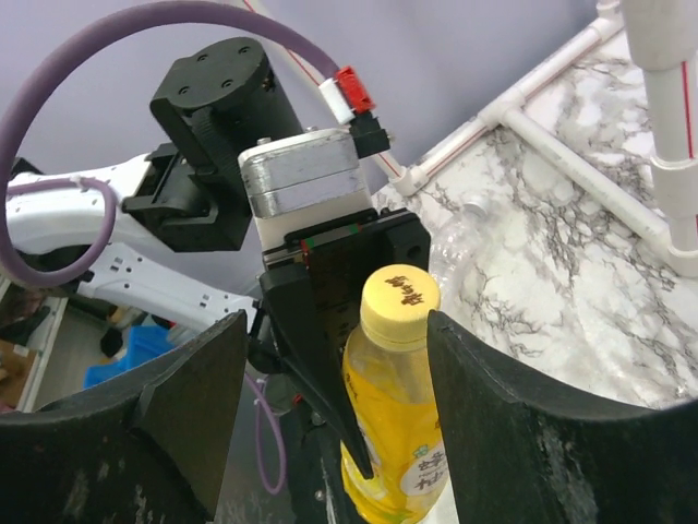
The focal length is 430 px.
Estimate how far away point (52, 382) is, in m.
2.225
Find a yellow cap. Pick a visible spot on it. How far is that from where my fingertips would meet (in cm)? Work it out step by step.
Where the fingertips would meet: pixel (335, 321), depth ~ 14.9 cm
Yellow cap: pixel (400, 294), depth ~ 15.9 cm
Forward = object depth - fingertip depth = 15.9 - 14.9 = 1.0 cm
Right of the fingertips ~ 2.4 cm
Down from the fingertips ~ -0.9 cm
Straight-line distance = sqrt(forward**2 + right**2 + down**2) = sqrt(1.0**2 + 2.4**2 + (-0.9)**2) = 2.8 cm
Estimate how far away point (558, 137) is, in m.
0.591
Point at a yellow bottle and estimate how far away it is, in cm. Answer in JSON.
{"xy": [386, 362], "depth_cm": 17.3}
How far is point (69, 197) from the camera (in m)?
0.340
